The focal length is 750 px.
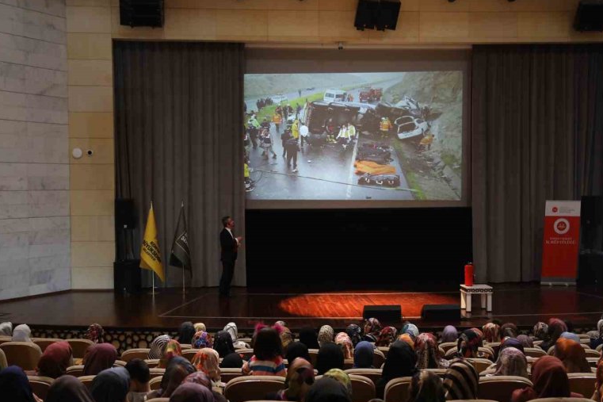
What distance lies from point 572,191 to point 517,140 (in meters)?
1.28

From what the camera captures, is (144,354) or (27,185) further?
(27,185)

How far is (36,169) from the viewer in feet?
37.8

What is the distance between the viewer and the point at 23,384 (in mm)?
3327

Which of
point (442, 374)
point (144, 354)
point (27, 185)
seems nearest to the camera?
point (442, 374)

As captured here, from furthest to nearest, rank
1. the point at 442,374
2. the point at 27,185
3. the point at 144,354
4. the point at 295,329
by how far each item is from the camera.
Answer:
the point at 27,185
the point at 295,329
the point at 144,354
the point at 442,374

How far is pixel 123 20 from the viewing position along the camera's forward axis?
1181 centimetres

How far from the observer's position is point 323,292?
39.1 ft

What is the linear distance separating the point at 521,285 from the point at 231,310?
5152 millimetres

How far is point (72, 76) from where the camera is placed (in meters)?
12.0

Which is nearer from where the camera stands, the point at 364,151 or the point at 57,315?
the point at 57,315

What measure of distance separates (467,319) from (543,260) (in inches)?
147

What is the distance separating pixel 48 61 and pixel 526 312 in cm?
800

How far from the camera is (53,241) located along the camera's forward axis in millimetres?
11819

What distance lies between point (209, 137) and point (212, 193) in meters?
0.93

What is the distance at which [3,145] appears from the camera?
1098 cm

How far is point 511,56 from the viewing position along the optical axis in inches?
505

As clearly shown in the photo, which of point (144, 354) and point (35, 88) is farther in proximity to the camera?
point (35, 88)

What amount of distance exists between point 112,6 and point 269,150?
3.40 m

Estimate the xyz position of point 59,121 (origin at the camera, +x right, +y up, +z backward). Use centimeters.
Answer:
(-383, 125, -1188)

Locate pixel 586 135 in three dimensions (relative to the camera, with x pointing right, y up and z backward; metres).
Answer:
(4.89, 1.13, -12.87)

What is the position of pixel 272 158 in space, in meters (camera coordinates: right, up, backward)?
(-0.50, 0.71, -12.68)

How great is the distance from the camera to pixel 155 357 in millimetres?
5587
